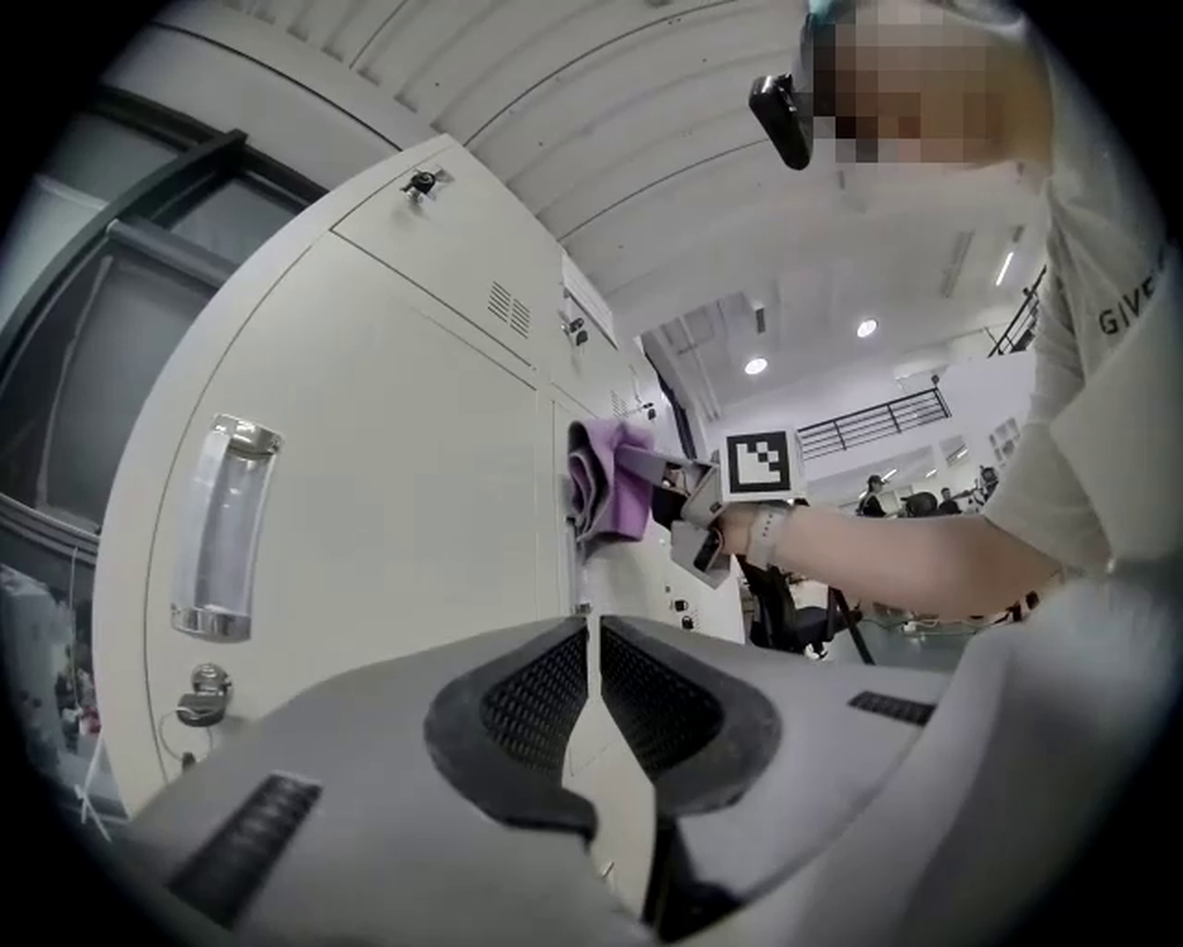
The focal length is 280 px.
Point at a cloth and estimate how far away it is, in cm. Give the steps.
Location: (610, 498)
Edge pixels: (610, 422), (610, 539)
Apparent size = 539 − 422 = 117 px
Physical size ≈ 13.0 cm
Depth = focal length × physical size ÷ apparent size = 280 × 13.0 ÷ 117 = 31.1 cm
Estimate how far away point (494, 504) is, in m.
0.234
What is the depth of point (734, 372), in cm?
535.3
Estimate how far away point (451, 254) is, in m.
0.254
